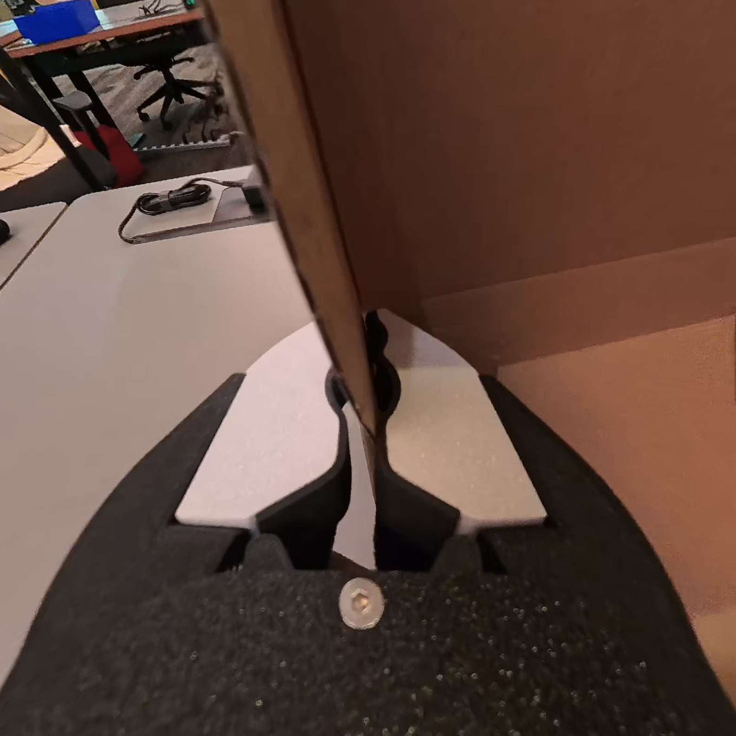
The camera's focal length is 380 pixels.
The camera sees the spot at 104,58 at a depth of 183.7 cm.
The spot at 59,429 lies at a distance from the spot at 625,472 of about 45.2 cm.
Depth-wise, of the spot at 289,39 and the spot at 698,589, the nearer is the spot at 289,39.
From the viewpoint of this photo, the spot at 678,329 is 27.1 cm away.
